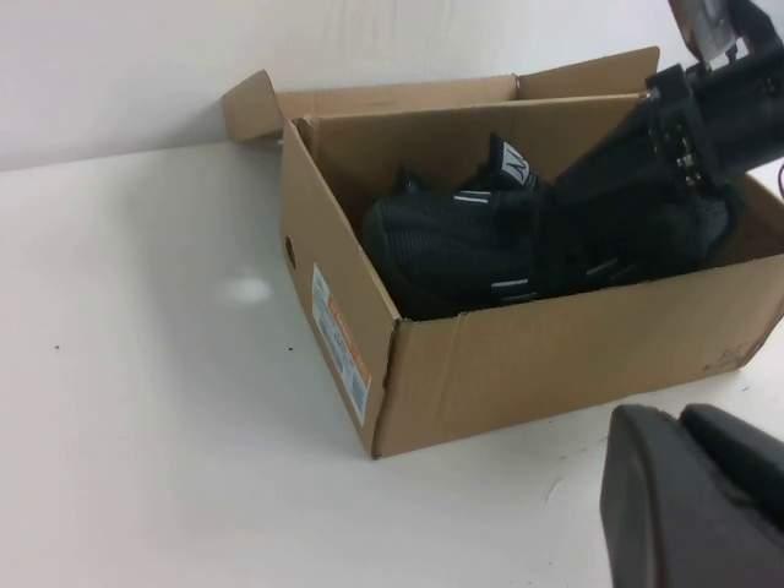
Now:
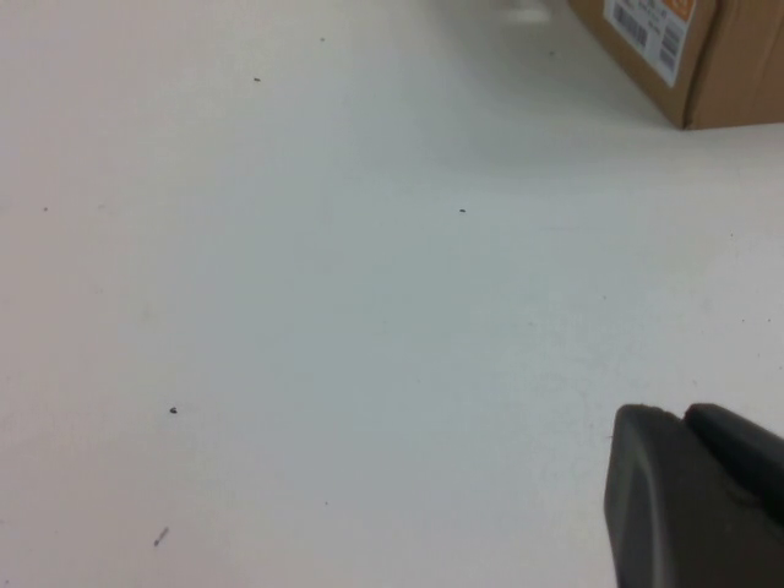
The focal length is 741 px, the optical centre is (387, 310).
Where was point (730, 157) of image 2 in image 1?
[412, 489]
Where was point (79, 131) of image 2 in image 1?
out of view
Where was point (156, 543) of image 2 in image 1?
out of view
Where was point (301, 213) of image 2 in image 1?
out of view
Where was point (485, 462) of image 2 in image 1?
out of view
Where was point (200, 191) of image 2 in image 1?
out of view
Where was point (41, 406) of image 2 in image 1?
out of view
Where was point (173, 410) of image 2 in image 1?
out of view
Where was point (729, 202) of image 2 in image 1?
[412, 554]
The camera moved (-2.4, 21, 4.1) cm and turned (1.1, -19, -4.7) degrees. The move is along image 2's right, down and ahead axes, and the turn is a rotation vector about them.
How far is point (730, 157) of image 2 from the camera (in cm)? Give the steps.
In image 1: (412, 489)
Lens distortion: small
Corrected for the turn = (412, 489) rotated by (-1.1, 19, 4.7) degrees = (654, 529)
Parallax in y = 529 - 157 = 372 px
Pixels from centre = 529 - 310 = 219 px
Depth = (focal length * move down - pixels from centre * move ahead) / parallax = (741 * 21 - 219 * 4.1) / 372 = (15561 - 897.9) / 372 = 14663.1 / 372 = 39.4 cm
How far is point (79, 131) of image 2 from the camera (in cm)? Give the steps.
In image 1: out of view, so can't triangulate
Depth ≈ 42.7 cm
